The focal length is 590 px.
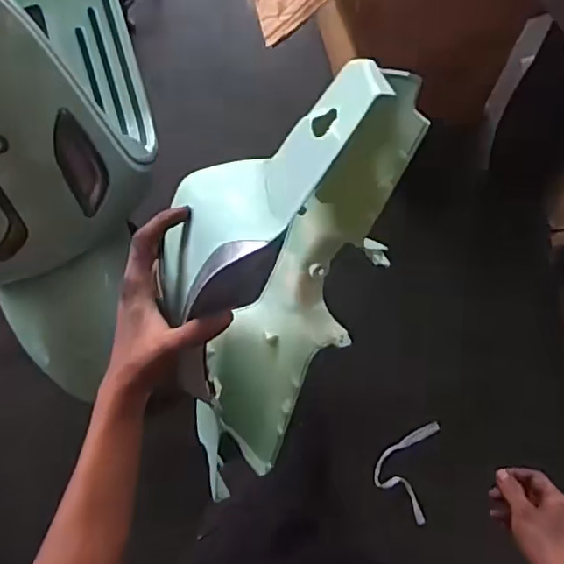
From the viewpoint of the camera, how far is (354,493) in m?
1.300

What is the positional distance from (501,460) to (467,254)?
53.7 cm

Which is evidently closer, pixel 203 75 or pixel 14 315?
pixel 14 315

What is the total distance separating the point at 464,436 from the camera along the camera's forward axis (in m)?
1.548

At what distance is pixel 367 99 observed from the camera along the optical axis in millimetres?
373

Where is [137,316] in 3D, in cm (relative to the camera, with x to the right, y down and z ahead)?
(-11.6, 2.8, 47.1)

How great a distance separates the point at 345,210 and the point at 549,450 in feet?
4.046

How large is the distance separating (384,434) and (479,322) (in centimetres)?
40.6

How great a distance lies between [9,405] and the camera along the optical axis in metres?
1.394

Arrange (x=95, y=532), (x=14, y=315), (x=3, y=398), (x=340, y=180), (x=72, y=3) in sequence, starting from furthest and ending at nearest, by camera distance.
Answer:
(x=3, y=398)
(x=72, y=3)
(x=14, y=315)
(x=340, y=180)
(x=95, y=532)

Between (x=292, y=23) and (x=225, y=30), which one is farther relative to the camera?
(x=225, y=30)

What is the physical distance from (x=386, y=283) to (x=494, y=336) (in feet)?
1.320

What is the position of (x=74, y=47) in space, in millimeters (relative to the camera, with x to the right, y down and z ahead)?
(-425, -479, 1196)

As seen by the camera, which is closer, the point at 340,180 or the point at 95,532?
the point at 95,532

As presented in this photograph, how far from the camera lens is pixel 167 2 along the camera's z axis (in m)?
1.598

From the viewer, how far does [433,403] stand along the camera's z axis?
5.183 ft

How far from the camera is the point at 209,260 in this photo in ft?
1.520

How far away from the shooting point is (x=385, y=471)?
1368mm

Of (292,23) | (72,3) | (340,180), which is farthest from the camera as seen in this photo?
(72,3)

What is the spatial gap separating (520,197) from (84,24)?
1042mm

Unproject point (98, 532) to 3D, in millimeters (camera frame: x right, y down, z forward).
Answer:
(-142, 194, 453)

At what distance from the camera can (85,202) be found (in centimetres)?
86.4

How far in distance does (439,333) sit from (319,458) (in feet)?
1.711
